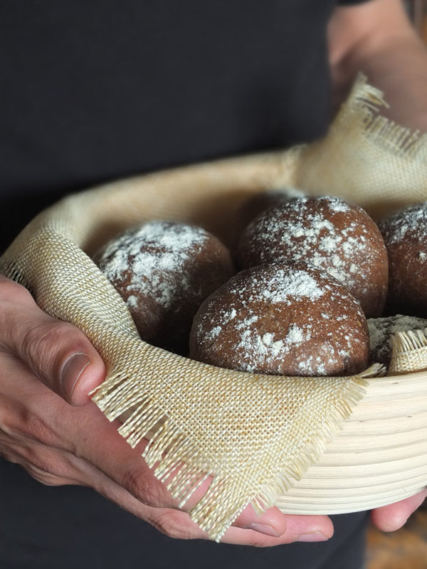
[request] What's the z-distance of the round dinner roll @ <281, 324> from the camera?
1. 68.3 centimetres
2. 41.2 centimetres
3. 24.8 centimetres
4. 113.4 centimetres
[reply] 2
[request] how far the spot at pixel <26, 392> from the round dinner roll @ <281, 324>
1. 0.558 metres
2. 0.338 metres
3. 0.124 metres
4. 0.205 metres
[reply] 3
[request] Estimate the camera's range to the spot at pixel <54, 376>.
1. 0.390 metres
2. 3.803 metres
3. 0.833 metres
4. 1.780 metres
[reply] 1
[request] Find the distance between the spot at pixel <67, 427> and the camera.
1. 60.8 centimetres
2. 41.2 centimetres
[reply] 2
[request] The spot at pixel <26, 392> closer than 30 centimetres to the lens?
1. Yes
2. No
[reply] 2
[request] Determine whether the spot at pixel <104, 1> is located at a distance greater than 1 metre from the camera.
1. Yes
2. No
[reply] 2
